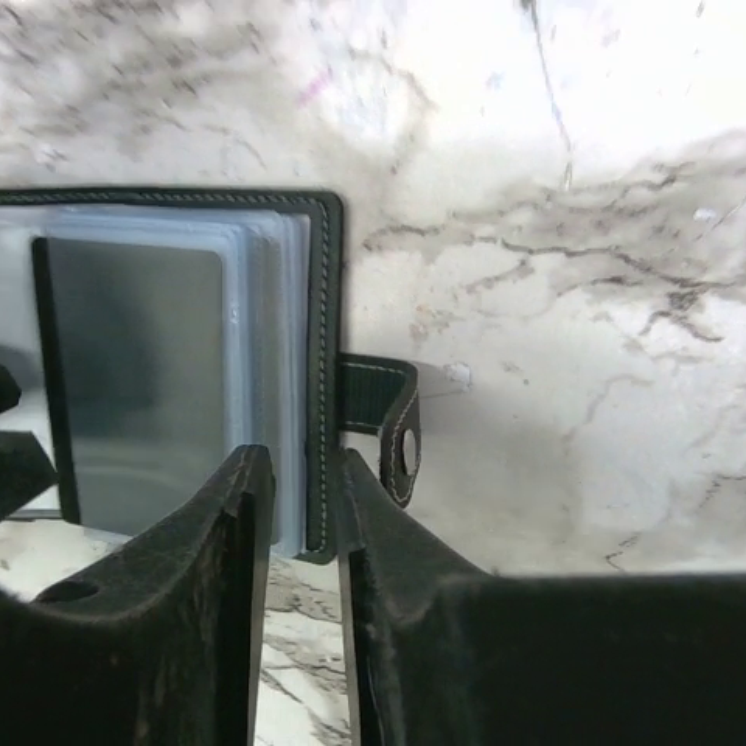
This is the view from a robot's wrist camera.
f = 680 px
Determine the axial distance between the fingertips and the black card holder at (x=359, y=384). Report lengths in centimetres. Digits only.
2.9
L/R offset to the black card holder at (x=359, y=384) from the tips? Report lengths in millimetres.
15 right
